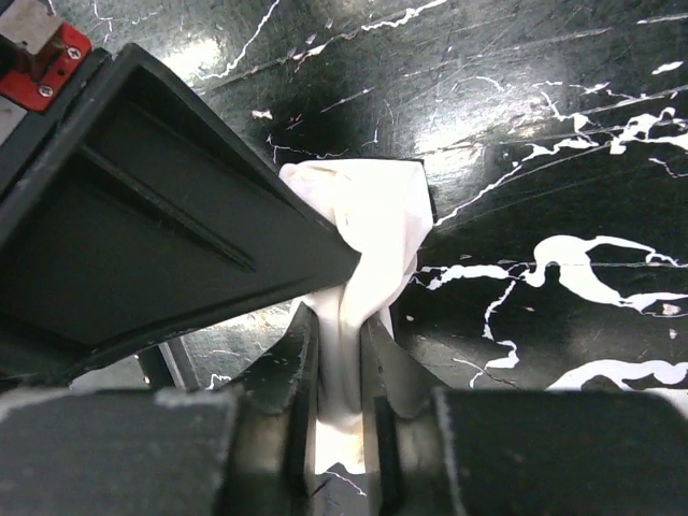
**Question:** 10 in: is the spot at pixel <319, 483> farther than that from the camera?
**Answer:** No.

**Question:** 8 in: is the spot at pixel <643, 330> farther than that from the camera?
**Answer:** No.

**Question:** 1 in: is the spot at pixel <57, 69> farther than that from the camera?
**Answer:** Yes.

**Question:** 8 in: is the spot at pixel <71, 84> farther than that from the camera?
**Answer:** No.

**Question:** 7 in: is the spot at pixel <602, 31> farther than that from the camera?
**Answer:** No.

